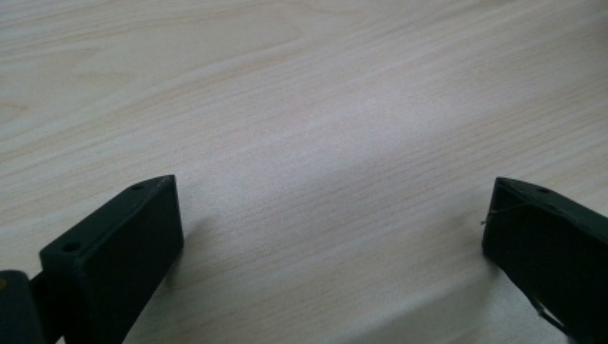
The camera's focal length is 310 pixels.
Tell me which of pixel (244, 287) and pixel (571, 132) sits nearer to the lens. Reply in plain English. That's pixel (244, 287).
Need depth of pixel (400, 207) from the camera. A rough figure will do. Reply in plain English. Maybe 10cm.
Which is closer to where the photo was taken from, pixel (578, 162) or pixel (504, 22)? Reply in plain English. That's pixel (578, 162).
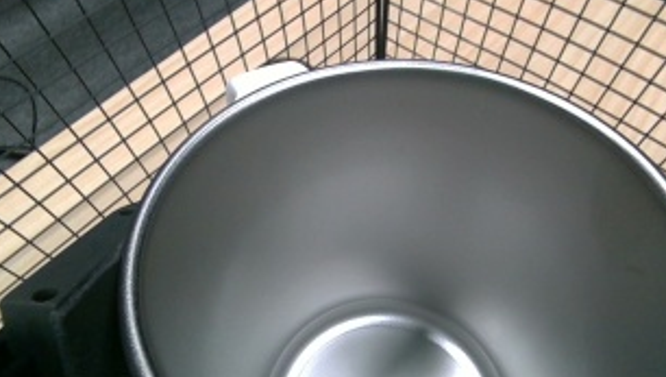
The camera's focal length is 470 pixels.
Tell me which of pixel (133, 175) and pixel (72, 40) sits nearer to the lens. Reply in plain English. That's pixel (133, 175).
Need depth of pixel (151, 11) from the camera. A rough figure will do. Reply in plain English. Maybe 144cm.
